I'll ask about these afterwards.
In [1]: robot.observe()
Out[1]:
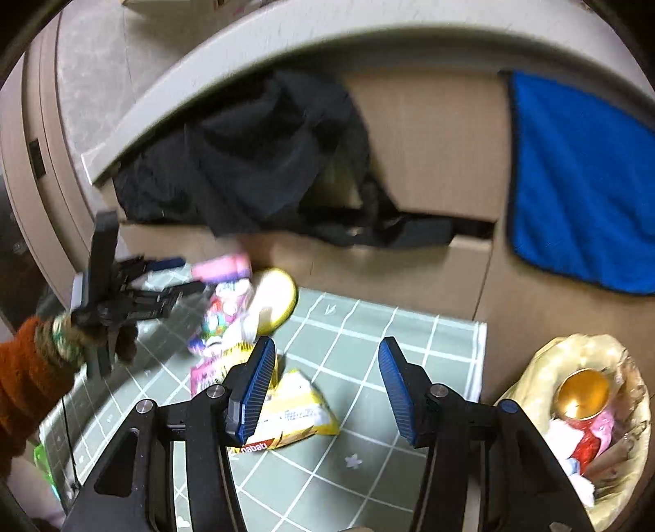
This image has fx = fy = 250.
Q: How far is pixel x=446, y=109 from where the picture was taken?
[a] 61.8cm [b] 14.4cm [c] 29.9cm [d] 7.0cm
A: [b] 14.4cm
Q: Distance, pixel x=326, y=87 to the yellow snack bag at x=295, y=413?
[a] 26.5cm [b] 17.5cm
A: [a] 26.5cm
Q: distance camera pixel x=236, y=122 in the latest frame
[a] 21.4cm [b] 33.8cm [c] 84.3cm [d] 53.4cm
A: [a] 21.4cm
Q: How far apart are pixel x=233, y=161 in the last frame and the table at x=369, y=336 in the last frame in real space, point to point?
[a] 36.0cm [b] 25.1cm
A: [b] 25.1cm
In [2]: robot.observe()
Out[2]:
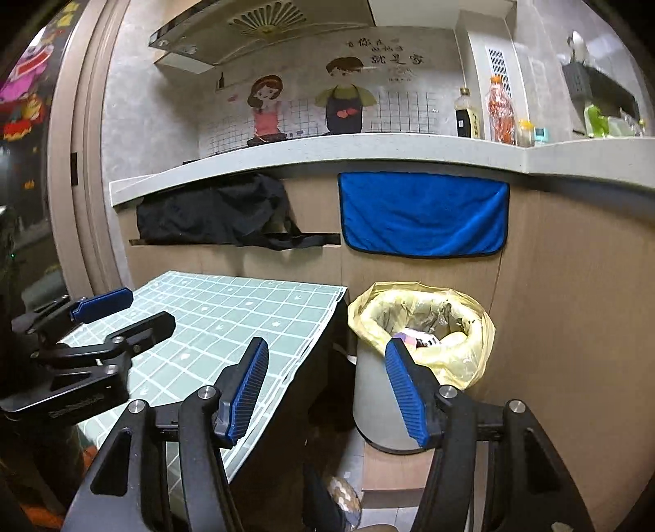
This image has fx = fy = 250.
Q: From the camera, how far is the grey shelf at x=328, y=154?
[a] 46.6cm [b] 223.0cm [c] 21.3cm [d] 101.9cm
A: [a] 46.6cm
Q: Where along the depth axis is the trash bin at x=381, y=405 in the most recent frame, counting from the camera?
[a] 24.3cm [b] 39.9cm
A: [b] 39.9cm
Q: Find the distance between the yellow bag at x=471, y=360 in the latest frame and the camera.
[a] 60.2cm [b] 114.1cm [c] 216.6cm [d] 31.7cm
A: [d] 31.7cm
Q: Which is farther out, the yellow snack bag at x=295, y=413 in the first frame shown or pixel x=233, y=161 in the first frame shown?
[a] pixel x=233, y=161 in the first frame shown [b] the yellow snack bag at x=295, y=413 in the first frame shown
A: [a] pixel x=233, y=161 in the first frame shown
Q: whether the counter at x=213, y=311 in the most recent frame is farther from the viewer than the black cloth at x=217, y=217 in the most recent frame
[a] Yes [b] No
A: [b] No
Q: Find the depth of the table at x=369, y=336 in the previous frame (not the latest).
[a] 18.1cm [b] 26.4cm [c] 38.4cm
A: [b] 26.4cm
